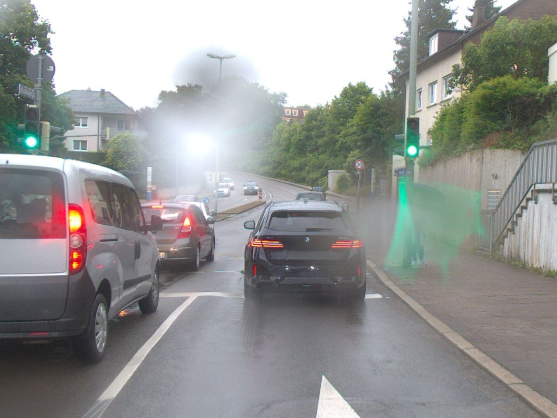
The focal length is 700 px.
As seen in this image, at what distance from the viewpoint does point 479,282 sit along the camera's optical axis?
12.6 meters

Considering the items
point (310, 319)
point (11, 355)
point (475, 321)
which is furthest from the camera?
point (310, 319)

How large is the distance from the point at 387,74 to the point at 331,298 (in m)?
57.6

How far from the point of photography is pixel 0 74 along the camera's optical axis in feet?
184

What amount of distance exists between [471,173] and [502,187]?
155cm

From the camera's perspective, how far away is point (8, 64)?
58238 mm

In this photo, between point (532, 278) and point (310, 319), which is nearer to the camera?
point (310, 319)

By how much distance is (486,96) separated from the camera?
19.4 meters

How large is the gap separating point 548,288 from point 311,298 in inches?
178

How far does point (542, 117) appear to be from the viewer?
1916 centimetres

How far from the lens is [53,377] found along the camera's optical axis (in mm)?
6025

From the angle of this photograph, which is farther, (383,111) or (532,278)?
(383,111)

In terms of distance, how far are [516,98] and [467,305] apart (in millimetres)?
10582

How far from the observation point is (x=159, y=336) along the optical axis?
7.89 metres

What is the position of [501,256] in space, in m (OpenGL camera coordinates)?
(5.38, -1.10, -16.76)

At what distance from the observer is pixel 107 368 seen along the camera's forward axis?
20.7 ft

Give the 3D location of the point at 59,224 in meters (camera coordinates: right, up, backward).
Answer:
(-1.85, -0.12, -6.08)

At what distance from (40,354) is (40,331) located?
0.59 feet

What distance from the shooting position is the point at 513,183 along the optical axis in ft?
52.2

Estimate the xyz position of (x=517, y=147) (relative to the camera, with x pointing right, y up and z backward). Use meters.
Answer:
(6.41, 1.57, -18.59)

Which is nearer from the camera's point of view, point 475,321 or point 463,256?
point 475,321

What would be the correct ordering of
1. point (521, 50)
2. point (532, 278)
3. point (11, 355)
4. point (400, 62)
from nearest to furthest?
point (11, 355) → point (532, 278) → point (521, 50) → point (400, 62)

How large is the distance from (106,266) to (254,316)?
3382 mm
